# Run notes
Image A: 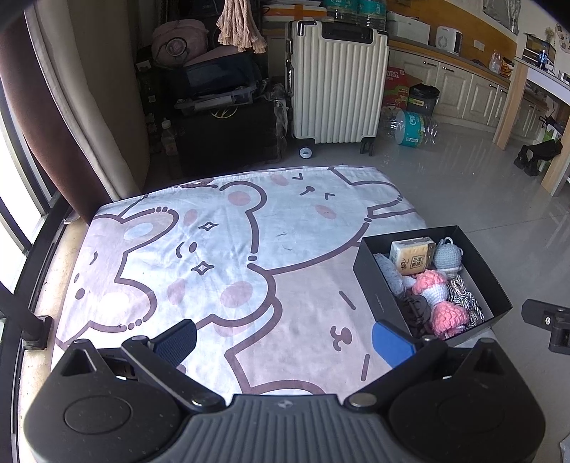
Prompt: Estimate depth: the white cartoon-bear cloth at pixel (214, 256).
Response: 16.9 inches

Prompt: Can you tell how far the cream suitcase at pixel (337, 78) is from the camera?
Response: 30.0 inches

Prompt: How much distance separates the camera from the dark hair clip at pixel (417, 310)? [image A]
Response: 12.1 inches

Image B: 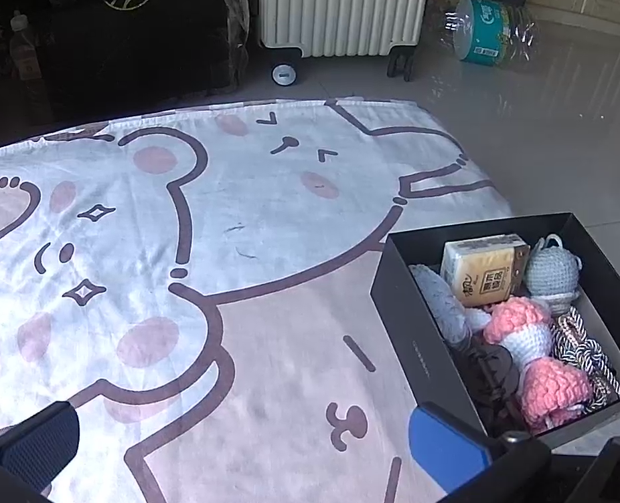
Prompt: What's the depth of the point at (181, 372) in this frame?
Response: 13.6 inches

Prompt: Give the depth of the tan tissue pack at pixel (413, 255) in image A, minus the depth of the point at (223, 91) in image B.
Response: -22.3 inches

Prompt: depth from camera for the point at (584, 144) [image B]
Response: 39.3 inches

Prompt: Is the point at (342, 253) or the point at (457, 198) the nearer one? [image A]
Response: the point at (342, 253)

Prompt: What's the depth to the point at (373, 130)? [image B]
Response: 23.1 inches

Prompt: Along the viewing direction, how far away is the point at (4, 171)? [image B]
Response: 19.1 inches

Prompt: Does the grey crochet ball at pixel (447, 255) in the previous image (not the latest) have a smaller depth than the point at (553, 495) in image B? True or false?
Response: false

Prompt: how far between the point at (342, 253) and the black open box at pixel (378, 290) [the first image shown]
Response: 4.6 inches

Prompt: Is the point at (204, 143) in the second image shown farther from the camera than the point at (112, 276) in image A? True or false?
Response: true

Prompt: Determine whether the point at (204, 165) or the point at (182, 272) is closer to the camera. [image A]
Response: the point at (182, 272)

